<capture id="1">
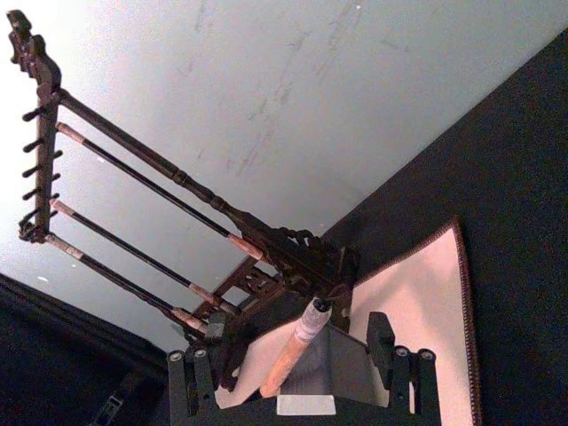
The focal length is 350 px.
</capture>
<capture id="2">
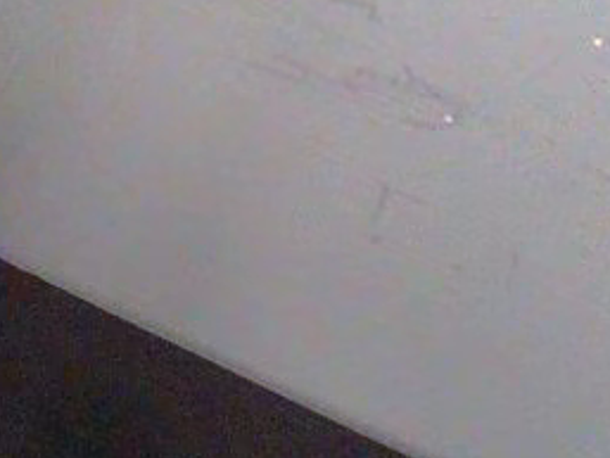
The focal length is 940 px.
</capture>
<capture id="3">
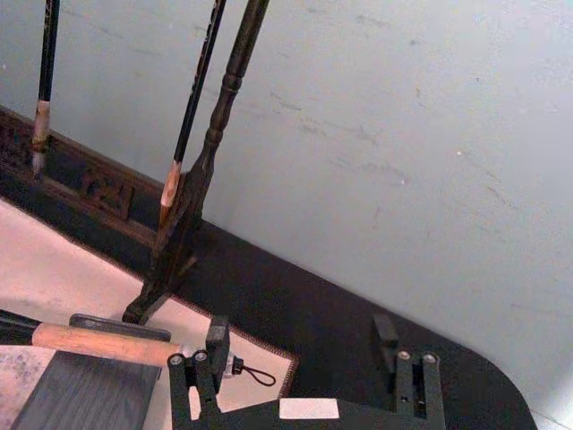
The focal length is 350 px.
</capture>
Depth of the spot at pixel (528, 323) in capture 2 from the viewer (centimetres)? It's roughly 44.3 cm from the lens.
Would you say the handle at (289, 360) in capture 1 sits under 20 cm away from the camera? No.
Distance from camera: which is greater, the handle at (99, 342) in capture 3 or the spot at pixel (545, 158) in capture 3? The spot at pixel (545, 158) in capture 3 is deeper.
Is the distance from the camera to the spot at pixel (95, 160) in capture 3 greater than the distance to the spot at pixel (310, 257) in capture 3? No.
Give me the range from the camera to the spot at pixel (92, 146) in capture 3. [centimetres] Its depth is about 49.4 cm.
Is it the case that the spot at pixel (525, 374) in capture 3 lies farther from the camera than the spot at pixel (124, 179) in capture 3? Yes.
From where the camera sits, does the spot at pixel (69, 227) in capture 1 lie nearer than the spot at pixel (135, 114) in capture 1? No.
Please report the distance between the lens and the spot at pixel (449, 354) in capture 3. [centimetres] It's roughly 40.9 cm from the lens.
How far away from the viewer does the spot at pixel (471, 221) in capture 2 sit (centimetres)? Around 42.9 cm.
